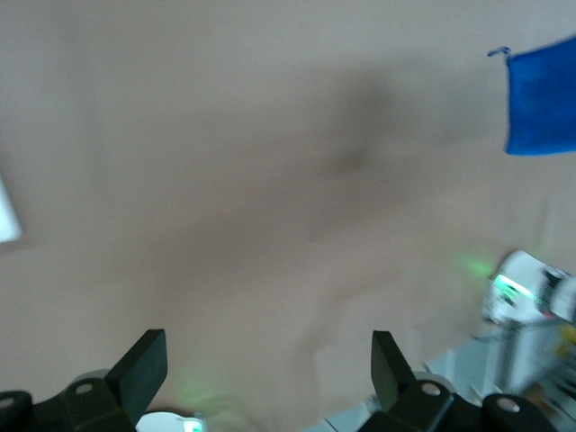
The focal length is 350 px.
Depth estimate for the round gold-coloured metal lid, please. Can't see any round gold-coloured metal lid
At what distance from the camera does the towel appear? 47.5 cm
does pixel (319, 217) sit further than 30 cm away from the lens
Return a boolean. True
